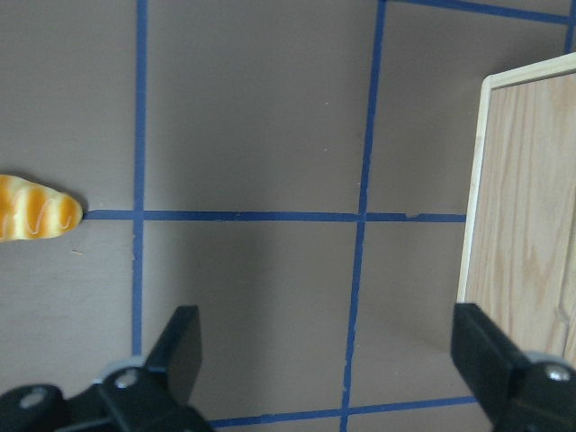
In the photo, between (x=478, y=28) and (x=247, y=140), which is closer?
(x=247, y=140)

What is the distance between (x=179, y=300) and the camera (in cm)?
44.6

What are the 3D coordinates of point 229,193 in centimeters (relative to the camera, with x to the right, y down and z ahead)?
(-6.8, -2.3, 44.0)

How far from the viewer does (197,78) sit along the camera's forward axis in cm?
41.6

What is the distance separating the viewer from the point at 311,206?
46.0 centimetres

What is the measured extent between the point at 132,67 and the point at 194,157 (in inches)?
3.98

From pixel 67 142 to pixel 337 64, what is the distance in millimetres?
279

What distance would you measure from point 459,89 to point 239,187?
269 millimetres

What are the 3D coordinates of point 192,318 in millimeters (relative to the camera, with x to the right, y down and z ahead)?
(-33, 33, 134)

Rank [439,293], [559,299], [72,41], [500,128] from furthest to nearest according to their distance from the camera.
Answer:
1. [439,293]
2. [500,128]
3. [72,41]
4. [559,299]

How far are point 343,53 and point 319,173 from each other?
127mm

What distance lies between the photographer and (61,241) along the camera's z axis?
1.356 feet

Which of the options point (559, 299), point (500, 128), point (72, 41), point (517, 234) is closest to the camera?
point (559, 299)

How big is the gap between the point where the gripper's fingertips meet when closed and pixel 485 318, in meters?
0.056

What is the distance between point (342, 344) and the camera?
493 mm

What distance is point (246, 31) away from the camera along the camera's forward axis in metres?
0.418

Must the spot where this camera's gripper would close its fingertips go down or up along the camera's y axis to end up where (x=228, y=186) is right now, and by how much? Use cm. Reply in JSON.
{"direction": "up", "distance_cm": 6.8}

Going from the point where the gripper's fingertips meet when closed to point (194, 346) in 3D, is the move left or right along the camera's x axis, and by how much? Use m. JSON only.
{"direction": "left", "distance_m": 0.044}

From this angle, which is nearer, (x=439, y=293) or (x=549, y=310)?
(x=549, y=310)

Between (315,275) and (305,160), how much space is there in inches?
5.08

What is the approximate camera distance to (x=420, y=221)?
48.9cm

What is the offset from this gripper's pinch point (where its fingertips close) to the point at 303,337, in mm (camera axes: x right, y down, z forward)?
(-2, 101, 323)

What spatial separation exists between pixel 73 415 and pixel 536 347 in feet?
1.340

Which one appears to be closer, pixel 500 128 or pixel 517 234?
pixel 517 234

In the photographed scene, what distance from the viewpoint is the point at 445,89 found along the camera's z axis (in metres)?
0.468

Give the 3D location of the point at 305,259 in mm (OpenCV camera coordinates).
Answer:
(11, 50, 468)

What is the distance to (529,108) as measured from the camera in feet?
1.332
